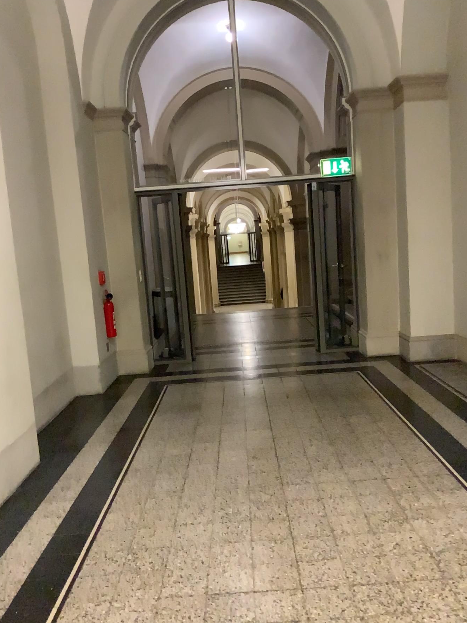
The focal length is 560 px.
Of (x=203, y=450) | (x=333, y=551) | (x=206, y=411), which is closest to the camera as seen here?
(x=333, y=551)

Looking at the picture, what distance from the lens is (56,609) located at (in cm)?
232

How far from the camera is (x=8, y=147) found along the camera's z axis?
3831 millimetres

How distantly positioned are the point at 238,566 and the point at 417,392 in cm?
290

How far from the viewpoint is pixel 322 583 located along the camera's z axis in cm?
238

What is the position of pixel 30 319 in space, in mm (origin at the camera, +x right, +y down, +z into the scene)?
(-1698, 62, 4696)

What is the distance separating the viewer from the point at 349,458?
3650 millimetres

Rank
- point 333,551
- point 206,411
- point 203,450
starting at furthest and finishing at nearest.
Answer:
point 206,411 → point 203,450 → point 333,551

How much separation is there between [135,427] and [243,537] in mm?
2001

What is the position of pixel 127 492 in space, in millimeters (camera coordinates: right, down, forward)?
(-636, 1089, 3378)

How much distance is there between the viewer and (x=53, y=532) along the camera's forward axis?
2977mm

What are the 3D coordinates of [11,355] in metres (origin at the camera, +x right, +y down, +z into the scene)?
(-1.42, 0.28, 3.61)

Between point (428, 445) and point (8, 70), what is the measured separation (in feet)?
12.8

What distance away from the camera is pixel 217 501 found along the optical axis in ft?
10.5

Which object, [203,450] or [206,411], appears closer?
[203,450]

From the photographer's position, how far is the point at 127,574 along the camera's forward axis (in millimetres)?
2538

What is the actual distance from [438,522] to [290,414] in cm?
196

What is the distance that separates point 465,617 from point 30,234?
427cm

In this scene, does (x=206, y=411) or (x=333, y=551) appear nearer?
(x=333, y=551)

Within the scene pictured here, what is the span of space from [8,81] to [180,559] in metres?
3.36

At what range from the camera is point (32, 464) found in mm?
3881

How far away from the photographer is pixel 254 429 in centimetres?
435
